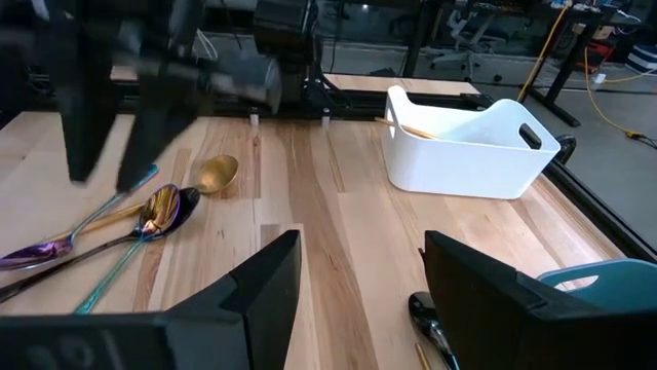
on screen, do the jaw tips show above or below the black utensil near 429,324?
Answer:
Above.
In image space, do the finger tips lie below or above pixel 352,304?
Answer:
Above.
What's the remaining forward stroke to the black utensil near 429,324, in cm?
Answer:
12.0 centimeters.
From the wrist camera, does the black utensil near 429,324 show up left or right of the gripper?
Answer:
Right.
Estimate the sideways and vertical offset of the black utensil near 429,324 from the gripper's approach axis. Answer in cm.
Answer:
Right by 6.7 centimeters / down by 14.6 centimeters.
